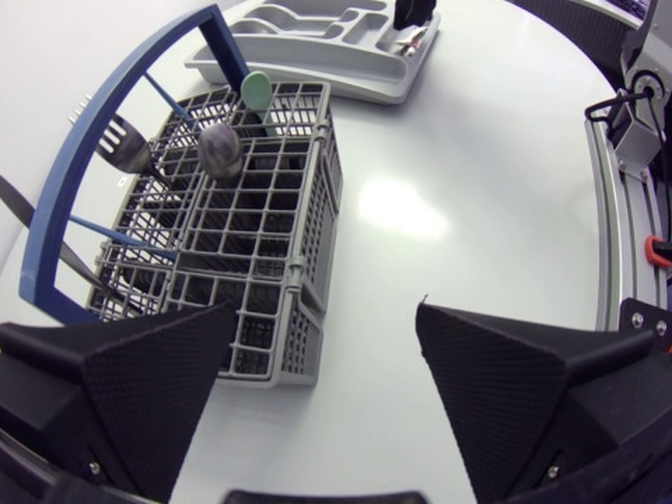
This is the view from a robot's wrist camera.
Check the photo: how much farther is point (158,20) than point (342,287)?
256 mm
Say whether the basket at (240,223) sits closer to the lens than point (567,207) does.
yep
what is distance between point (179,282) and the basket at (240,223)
50 mm
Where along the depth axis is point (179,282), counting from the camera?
164 mm
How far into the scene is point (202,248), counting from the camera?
175 mm
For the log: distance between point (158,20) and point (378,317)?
826 mm
